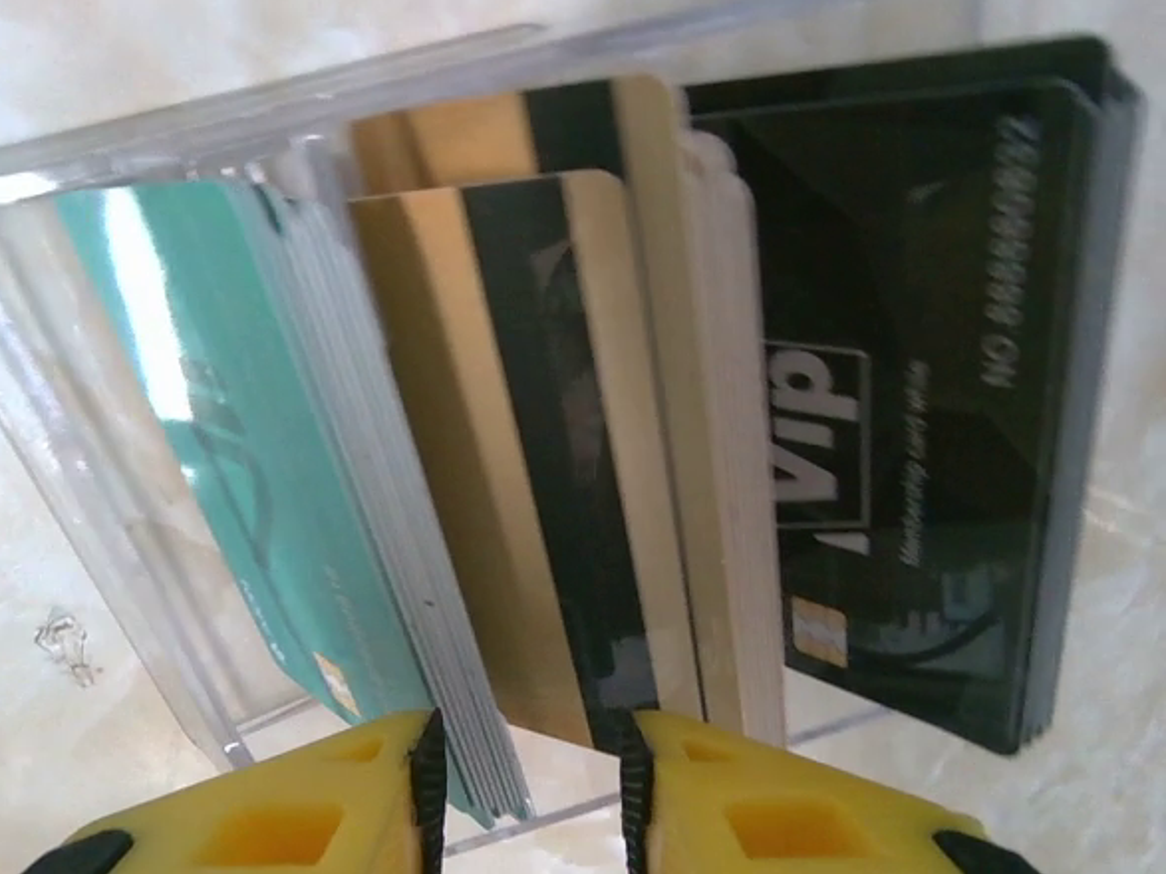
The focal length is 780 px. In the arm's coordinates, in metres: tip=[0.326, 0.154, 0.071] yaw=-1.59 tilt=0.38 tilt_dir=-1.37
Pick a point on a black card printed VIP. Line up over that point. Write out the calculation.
Black card printed VIP: at (942, 195)
Spot straight below the gripper: (508, 700)
Offset right in the picture: about 0.041 m
Offset up in the picture: about 0.063 m
Picture right, in the arm's axes = (cos(yaw), sin(yaw)) = (cos(-1.59), sin(-1.59)) = (-0.019, -1.000)
Picture up, in the arm's axes = (-sin(yaw), cos(yaw)) = (1.000, -0.019)
Move = offset right * picture right + offset up * picture up = 0.041 * (-0.019, -1.000) + 0.063 * (1.000, -0.019) = (0.062, -0.042) m
Target = tip + move = (0.326, 0.154) + (0.062, -0.042) = (0.388, 0.112) m
Length of the move = sqrt(0.062^2 + (-0.042)^2) = 0.075 m
Lined up before the move (within 0.02 m)? 0.075 >= 0.02, so no
